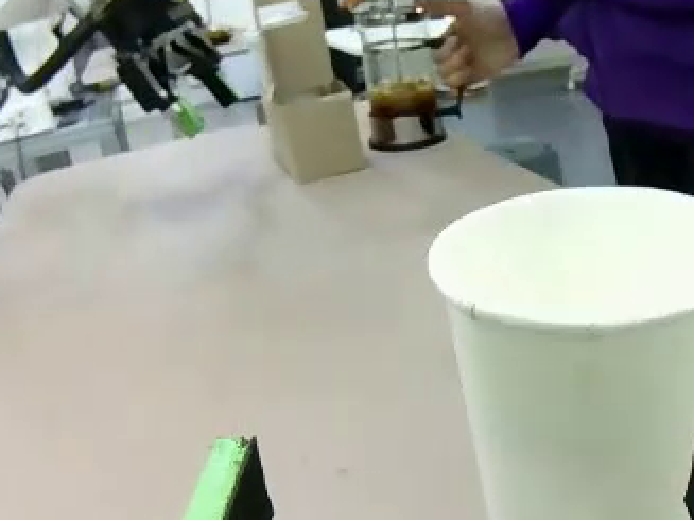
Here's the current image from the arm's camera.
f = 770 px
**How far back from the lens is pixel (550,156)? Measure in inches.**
98.9

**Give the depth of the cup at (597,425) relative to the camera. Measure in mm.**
177

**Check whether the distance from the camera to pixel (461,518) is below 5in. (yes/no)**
no

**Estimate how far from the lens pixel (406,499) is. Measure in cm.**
35.7

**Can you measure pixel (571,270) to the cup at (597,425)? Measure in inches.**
2.7

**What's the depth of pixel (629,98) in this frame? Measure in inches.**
27.1

